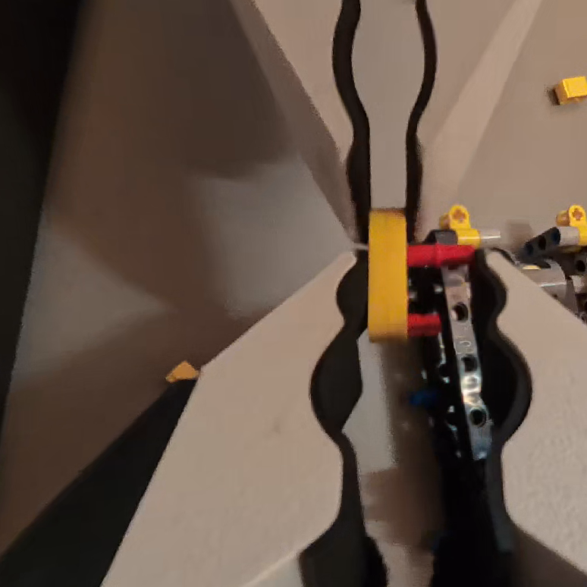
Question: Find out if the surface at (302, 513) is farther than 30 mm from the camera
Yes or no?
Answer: yes

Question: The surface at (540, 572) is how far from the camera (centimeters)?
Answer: 6.2 cm, roughly.

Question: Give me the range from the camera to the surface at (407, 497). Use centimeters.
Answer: 19.0 cm from the camera.

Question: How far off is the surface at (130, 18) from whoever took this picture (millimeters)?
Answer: 207 mm from the camera.

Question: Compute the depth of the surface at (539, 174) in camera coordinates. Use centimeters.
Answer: Its depth is about 23.0 cm.

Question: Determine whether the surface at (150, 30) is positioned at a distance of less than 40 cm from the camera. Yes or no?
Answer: yes

